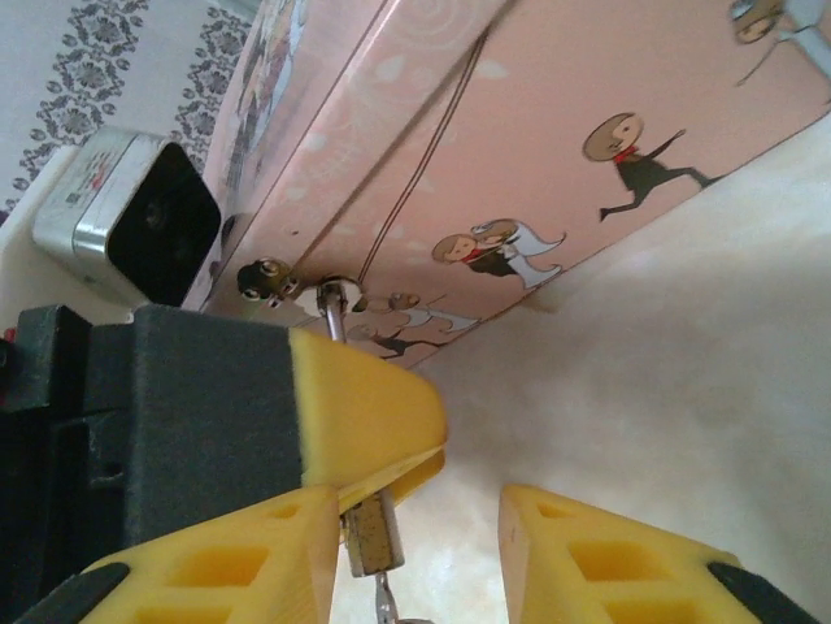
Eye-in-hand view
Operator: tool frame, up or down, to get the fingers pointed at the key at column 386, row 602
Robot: down
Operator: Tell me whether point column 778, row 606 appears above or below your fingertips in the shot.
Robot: below
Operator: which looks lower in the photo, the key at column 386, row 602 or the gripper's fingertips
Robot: the key at column 386, row 602
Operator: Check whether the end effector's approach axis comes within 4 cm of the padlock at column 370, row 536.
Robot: yes
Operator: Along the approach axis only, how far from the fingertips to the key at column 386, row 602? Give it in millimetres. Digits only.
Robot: 10
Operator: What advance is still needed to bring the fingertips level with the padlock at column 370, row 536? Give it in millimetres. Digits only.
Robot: 11
